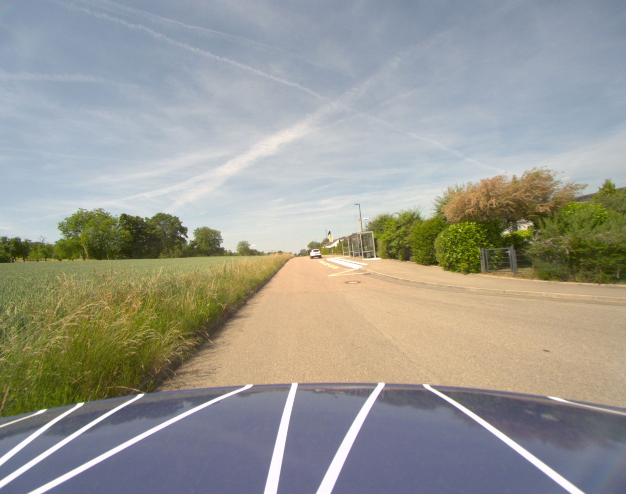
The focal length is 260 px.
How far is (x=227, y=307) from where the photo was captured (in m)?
6.17

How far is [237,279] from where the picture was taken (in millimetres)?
8701

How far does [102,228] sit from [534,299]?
7672cm

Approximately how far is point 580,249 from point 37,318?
544 inches

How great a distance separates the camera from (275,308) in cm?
775

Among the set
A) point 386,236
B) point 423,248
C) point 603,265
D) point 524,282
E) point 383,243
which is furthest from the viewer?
point 383,243

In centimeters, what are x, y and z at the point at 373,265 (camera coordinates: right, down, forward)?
(434, 138, 1940)

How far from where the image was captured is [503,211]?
37.1 ft

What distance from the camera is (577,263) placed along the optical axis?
9352 mm

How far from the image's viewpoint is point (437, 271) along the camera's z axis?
13865 mm

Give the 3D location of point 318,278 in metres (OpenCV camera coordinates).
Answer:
(0.23, 1.91, 15.54)

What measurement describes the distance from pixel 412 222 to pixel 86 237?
68237mm

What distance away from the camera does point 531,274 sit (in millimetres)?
10542

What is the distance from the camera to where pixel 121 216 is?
6463 cm

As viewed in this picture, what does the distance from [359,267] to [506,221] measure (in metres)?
8.63

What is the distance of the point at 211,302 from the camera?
557 cm

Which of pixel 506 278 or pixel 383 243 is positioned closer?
pixel 506 278

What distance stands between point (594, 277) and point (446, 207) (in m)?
5.90

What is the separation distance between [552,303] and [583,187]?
6304 millimetres

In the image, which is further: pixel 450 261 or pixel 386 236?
pixel 386 236

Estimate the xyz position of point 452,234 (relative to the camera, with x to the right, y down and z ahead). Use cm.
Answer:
(652, -57, 1272)

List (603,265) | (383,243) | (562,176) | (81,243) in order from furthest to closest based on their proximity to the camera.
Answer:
(81,243) > (383,243) > (562,176) > (603,265)
